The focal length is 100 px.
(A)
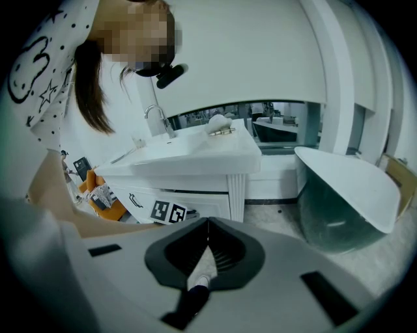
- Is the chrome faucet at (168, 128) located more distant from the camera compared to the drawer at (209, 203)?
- yes
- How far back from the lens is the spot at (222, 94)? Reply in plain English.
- Somewhere near 66.0 cm.
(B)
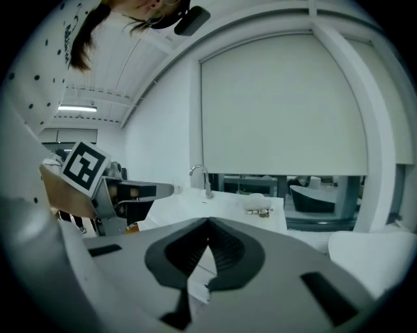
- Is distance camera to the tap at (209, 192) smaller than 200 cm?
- yes
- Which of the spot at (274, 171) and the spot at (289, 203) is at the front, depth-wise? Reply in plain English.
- The spot at (274, 171).
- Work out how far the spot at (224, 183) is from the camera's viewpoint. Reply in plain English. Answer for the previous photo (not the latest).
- Depth: 29.1 cm.
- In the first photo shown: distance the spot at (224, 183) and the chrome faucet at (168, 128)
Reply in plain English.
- Best guess: 55.2 cm.
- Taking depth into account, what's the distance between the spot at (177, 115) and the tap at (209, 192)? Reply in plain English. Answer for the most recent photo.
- I'd say 92.1 cm.
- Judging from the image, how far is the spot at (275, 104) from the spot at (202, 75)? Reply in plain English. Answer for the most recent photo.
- That's roughly 101.6 cm.
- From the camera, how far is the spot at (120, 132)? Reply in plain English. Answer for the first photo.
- Maybe 84.9 cm.
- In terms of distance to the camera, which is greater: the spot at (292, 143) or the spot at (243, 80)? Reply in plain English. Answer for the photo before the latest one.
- The spot at (292, 143) sits farther back.
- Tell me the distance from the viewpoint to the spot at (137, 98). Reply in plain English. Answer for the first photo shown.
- Roughly 62.7 cm.
